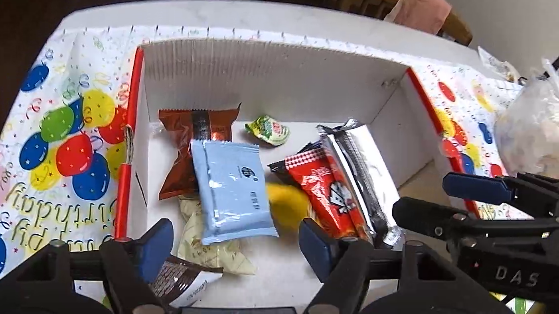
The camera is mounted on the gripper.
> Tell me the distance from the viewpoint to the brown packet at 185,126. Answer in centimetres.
Looks like 26.9 cm.
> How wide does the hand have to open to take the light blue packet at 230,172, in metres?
Approximately 0.051 m.
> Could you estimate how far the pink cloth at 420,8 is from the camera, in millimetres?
It's 668 mm away.
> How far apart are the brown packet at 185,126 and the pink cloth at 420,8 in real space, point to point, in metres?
0.803 m or so.
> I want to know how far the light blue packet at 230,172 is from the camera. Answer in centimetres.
About 22.9 cm from the camera.
